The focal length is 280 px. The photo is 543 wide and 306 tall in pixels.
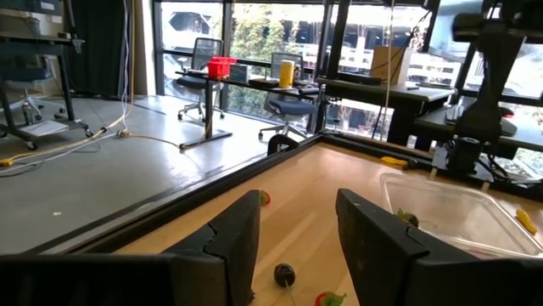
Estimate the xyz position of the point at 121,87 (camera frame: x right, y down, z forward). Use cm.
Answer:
(-205.6, -91.8, 368.2)

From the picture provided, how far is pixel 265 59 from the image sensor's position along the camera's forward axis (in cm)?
353.0

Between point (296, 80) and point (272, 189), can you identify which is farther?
point (296, 80)

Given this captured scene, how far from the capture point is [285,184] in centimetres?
52.0

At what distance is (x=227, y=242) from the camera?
0.213 feet

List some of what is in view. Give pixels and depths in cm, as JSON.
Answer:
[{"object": "dark berry", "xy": [284, 274], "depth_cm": 29.4}]

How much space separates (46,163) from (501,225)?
278.1 centimetres

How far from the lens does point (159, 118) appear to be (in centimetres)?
357.5

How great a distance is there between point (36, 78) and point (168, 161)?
1.745m

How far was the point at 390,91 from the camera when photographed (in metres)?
0.964

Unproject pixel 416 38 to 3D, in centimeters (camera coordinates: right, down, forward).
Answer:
(55.1, -45.4, 105.4)

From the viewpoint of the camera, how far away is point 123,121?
331.3cm

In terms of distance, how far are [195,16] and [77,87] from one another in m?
1.919

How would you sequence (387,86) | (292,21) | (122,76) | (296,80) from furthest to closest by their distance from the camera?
(122,76), (292,21), (296,80), (387,86)

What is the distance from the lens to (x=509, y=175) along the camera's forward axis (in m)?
0.621

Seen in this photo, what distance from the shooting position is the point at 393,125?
98.0 centimetres

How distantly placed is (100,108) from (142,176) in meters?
2.170

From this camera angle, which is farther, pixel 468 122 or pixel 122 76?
pixel 122 76
